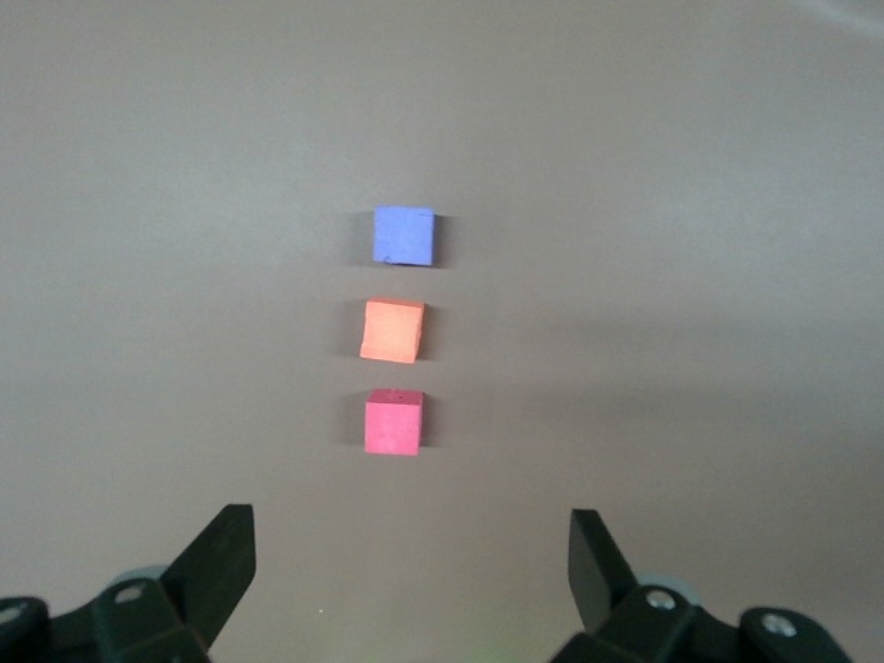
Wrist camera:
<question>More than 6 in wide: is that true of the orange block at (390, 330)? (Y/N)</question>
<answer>N.</answer>
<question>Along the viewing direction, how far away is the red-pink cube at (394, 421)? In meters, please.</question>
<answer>0.600 m.</answer>
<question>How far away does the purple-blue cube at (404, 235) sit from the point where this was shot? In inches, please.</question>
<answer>22.4 in.</answer>
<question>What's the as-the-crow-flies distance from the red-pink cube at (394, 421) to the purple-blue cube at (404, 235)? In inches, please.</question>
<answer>8.1 in.</answer>
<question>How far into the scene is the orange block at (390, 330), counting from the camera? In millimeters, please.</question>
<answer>583 mm.</answer>
